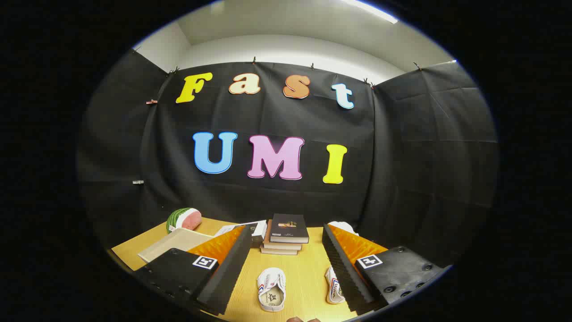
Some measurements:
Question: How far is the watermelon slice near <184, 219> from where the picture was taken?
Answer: Somewhere near 53.9 centimetres.

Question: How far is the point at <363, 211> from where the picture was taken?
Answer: Somewhere near 109.8 centimetres.

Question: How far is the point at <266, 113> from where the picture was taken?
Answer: Somewhere near 94.3 centimetres.

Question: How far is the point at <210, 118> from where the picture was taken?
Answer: Somewhere near 87.7 centimetres.

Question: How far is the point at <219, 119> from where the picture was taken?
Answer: Somewhere near 89.0 centimetres.

